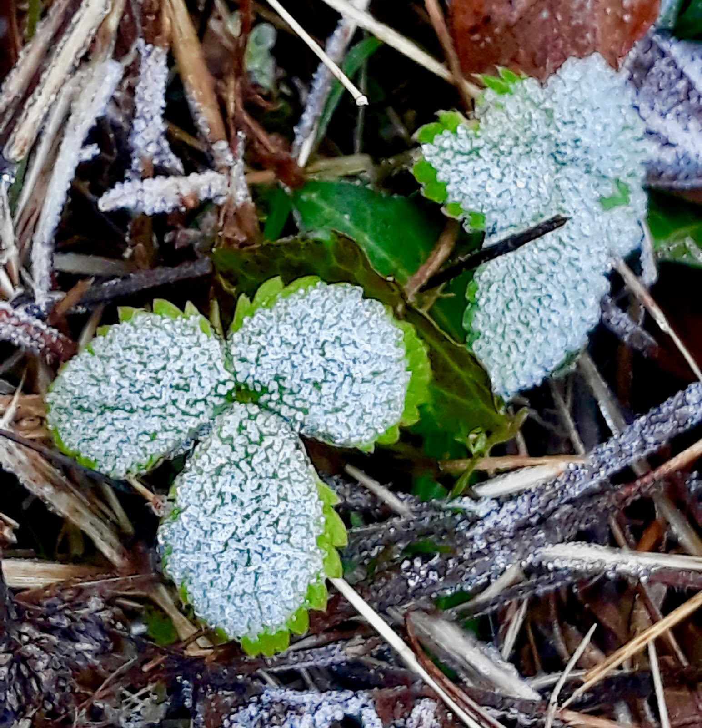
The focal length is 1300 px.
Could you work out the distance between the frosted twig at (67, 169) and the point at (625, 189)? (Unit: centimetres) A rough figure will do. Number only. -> 7
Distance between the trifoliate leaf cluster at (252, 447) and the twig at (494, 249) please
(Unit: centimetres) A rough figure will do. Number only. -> 4
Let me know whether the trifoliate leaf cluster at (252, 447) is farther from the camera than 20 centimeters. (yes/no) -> No.
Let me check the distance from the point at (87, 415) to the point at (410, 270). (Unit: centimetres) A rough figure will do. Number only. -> 4
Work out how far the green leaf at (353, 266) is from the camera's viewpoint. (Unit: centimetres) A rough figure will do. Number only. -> 15
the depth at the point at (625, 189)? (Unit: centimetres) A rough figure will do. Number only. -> 16
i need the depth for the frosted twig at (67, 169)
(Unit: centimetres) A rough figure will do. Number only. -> 16
